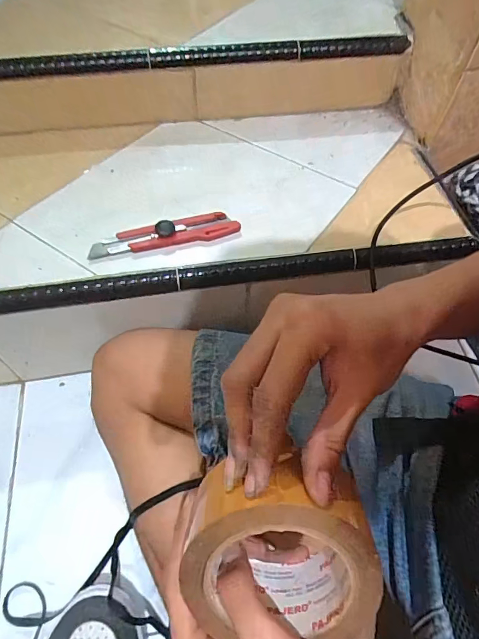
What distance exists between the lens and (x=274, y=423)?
19.2cm

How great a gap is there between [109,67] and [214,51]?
138 mm

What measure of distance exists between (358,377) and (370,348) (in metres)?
0.017

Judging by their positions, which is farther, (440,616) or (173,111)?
(173,111)

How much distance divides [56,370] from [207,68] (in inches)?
17.32

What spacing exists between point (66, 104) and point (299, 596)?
595mm

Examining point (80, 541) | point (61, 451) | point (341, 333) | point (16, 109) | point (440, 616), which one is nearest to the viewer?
point (341, 333)

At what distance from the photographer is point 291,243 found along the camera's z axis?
1.489 ft

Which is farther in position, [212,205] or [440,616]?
[212,205]

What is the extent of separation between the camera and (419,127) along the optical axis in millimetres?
569

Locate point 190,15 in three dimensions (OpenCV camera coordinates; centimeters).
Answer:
(-12.8, -78.4, 102.8)

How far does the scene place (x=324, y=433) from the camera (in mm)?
203

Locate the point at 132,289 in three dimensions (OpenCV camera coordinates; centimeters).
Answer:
(-11.4, -3.2, 42.3)

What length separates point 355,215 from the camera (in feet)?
1.576

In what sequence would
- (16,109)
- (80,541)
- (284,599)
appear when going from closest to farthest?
(284,599)
(80,541)
(16,109)

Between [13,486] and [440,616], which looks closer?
[440,616]

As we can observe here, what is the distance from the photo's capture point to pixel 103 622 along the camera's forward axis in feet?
1.169

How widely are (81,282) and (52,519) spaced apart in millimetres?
262

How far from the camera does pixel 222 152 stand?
54.9cm

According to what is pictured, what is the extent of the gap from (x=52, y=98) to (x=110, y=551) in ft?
1.801

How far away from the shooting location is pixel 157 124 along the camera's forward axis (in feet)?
1.897

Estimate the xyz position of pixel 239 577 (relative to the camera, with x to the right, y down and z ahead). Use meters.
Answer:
(0.000, 0.141, 0.218)

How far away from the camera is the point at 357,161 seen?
21.72 inches
